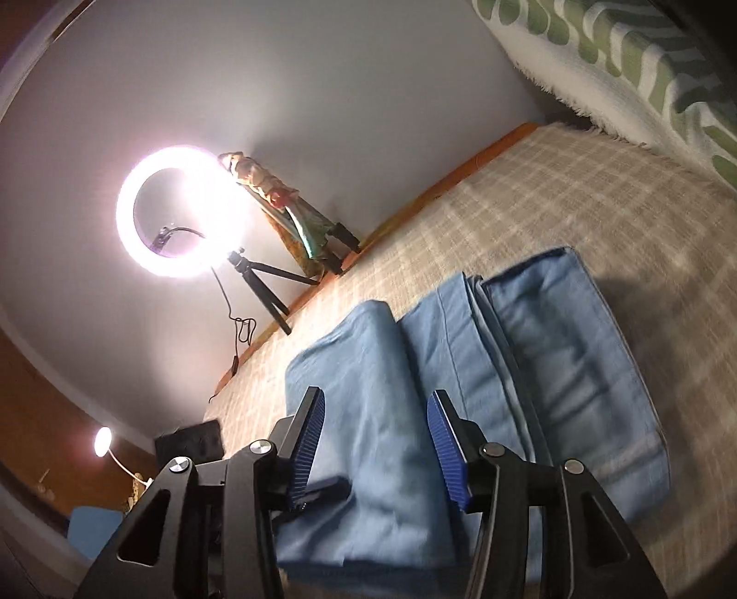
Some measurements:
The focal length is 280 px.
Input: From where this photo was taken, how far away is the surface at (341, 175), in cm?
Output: roughly 49.4cm
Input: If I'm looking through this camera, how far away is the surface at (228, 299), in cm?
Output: roughly 64.9cm
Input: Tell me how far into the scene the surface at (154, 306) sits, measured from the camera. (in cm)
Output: roughly 59.8cm
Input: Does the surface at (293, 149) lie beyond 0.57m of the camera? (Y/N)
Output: N
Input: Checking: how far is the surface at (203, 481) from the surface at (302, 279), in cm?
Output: roughly 57.0cm
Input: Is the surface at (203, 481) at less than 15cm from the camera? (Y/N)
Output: Y
